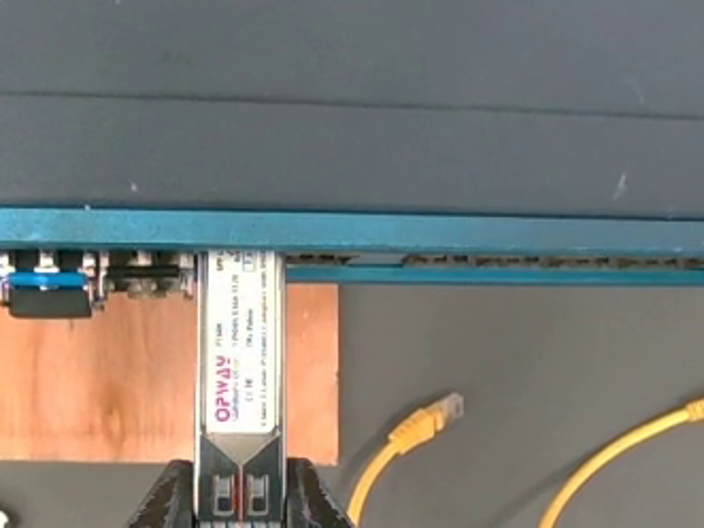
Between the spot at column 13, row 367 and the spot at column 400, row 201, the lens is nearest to the spot at column 400, row 201.
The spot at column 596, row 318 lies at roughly 45.1 cm from the camera.
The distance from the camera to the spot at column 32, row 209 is 11.3 cm.
